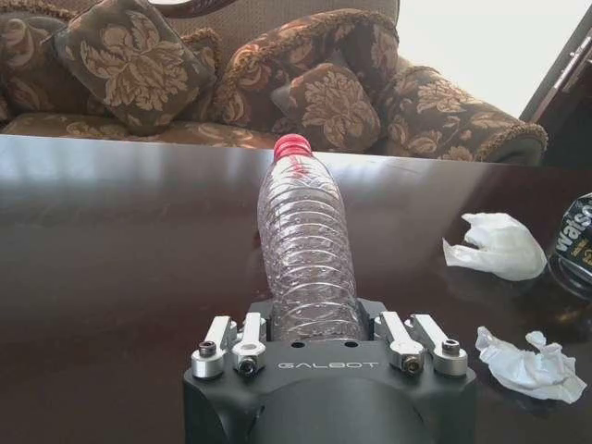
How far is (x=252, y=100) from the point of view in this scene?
50.88 inches

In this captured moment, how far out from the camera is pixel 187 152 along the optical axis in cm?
36.8

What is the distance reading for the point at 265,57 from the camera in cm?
127.8

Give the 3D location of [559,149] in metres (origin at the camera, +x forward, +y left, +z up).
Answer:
(1.978, -1.431, 0.421)

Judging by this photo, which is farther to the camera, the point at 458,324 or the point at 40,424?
the point at 458,324

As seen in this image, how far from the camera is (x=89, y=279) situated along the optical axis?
222 mm

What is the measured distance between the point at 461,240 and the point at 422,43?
1860 millimetres

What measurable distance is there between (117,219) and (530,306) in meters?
0.344

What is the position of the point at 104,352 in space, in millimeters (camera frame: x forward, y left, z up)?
(190, 101, -67)

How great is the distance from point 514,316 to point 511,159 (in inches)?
41.19

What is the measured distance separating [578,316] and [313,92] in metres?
1.110

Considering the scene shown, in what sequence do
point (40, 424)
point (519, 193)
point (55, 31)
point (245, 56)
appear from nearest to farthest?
point (40, 424) → point (519, 193) → point (55, 31) → point (245, 56)

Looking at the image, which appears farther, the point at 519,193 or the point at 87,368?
the point at 519,193

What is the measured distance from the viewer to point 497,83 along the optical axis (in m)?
2.064

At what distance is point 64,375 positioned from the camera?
176 mm

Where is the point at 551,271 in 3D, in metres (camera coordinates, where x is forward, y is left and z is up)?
(0.363, -0.255, -0.045)

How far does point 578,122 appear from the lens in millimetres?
1883

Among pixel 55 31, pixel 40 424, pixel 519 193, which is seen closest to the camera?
pixel 40 424

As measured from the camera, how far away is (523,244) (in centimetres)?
31.4

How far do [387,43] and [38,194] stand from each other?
1433mm

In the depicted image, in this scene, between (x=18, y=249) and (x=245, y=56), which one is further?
(x=245, y=56)

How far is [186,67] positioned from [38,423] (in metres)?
1.148

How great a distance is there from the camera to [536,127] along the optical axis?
3.706 feet
